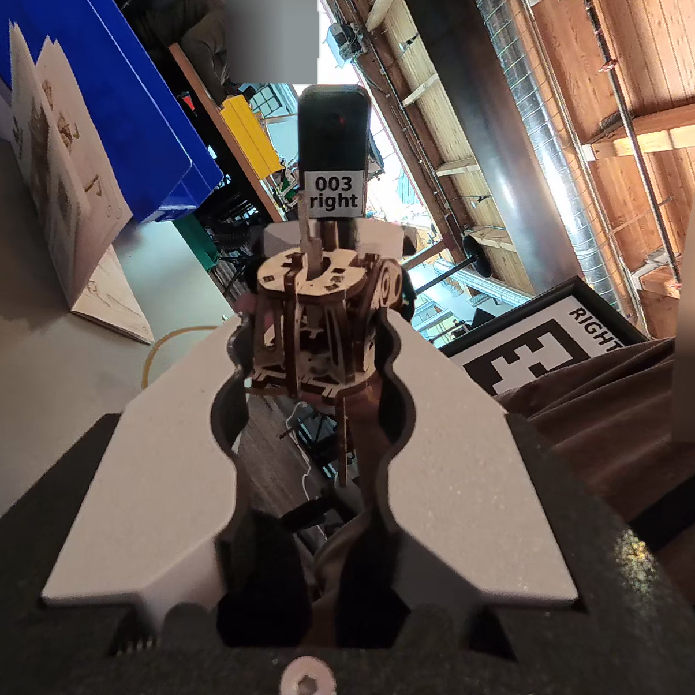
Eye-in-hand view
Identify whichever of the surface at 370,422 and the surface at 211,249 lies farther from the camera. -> The surface at 211,249.
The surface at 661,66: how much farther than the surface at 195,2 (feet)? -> 5.8 ft.
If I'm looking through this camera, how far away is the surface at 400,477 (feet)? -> 0.3 ft.
